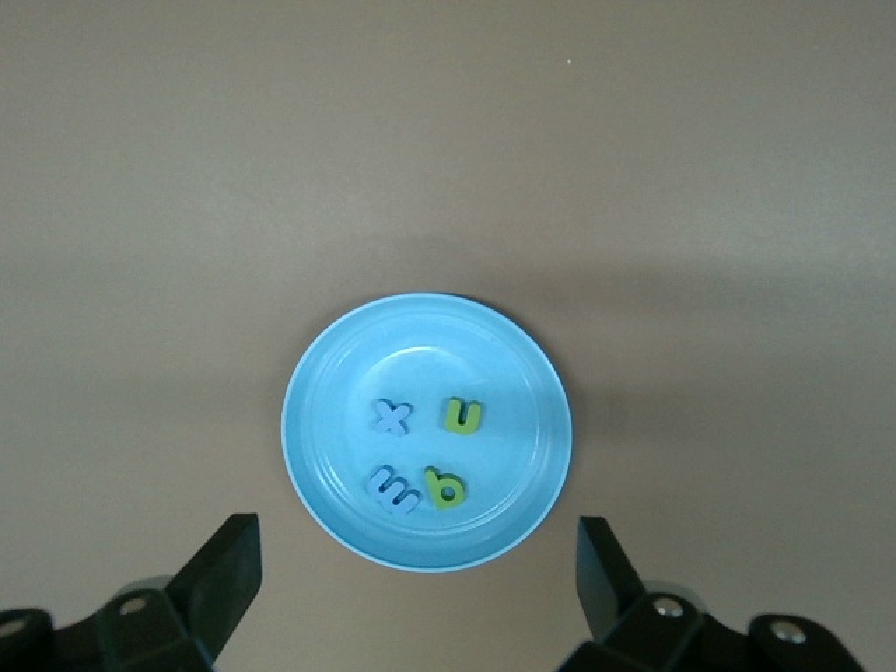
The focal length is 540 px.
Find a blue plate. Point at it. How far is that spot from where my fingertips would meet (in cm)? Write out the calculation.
Where the fingertips would meet: at (418, 547), depth ≈ 16.4 cm
Blue plate: at (427, 426), depth ≈ 39.1 cm
Forward = object depth - fingertip depth = 39.1 - 16.4 = 22.7 cm
Right of the fingertips ≈ -0.8 cm
Down from the fingertips ≈ -0.2 cm
Distance = √(forward² + right² + down²) = √(22.7² + (-0.8)² + (-0.2)²) = 22.7 cm
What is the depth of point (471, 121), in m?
0.361
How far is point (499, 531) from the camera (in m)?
0.388
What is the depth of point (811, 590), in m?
0.401
